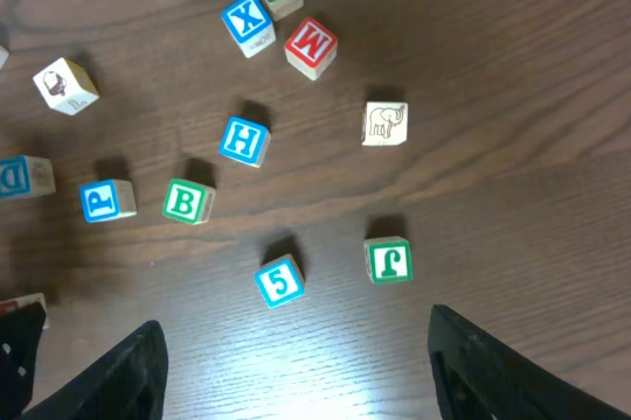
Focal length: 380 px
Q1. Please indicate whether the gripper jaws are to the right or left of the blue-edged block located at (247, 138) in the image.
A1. right

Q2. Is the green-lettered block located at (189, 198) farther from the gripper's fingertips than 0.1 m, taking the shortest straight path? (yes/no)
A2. yes

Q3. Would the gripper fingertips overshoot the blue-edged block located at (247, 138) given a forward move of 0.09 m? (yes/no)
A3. no

